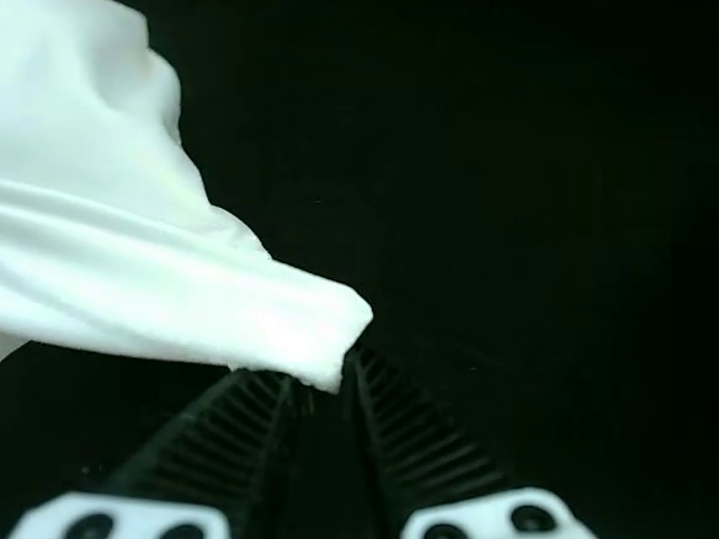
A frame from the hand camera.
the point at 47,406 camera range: 230 mm
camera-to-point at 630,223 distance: 236 mm
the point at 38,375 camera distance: 229 mm
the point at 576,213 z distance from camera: 234 mm
